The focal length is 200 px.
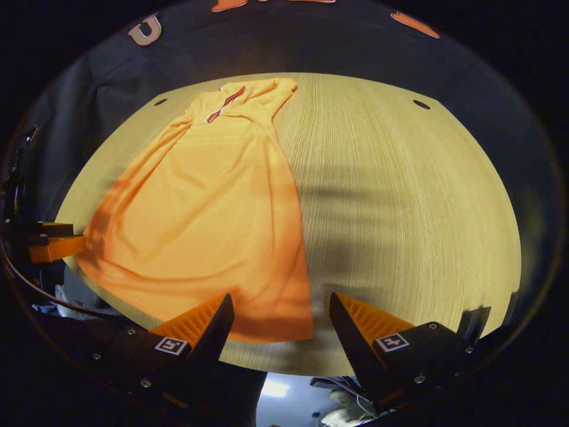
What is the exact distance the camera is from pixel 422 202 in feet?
0.60

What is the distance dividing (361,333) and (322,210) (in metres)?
0.14

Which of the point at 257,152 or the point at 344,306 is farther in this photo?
the point at 257,152

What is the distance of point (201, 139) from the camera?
0.26 m

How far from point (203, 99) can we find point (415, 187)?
460 mm

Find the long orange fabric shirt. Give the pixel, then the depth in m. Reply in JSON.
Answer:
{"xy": [216, 201], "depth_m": 0.200}

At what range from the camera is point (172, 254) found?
17.1 cm

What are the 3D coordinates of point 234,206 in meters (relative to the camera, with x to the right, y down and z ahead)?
(-0.052, -0.009, 0.195)

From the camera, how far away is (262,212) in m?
0.19

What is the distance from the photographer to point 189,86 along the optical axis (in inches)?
19.78

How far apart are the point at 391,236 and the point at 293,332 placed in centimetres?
13.7

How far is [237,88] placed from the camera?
35.6 cm

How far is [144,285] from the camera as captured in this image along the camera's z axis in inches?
5.92

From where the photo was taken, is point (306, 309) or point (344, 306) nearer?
point (344, 306)

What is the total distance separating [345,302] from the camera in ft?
0.39

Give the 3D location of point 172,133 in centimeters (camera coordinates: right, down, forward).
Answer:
(-19.9, -16.6, 27.0)

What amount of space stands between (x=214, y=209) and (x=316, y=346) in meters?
0.18

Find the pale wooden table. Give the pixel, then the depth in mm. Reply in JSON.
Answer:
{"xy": [405, 207], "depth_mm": 183}

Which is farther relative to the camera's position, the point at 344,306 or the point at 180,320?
the point at 344,306
